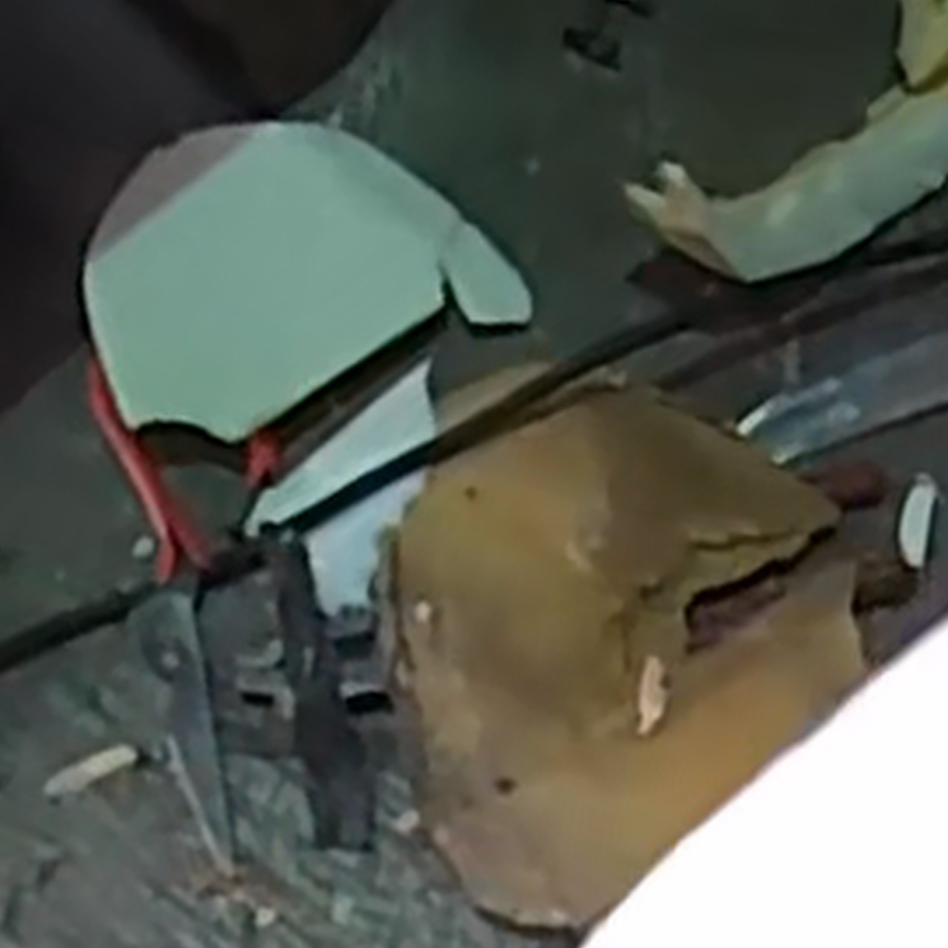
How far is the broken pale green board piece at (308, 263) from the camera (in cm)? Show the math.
Edge pixels: (118, 412), (503, 252)
True size ≈ 13.0 cm
Apparent size = √((503 − 118)² + (412 − 252)²) = 417 px
Focal length ≈ 2080 px
Depth = focal length × true size / apparent size = 2080 × 13.0 / 417 = 64.8 cm
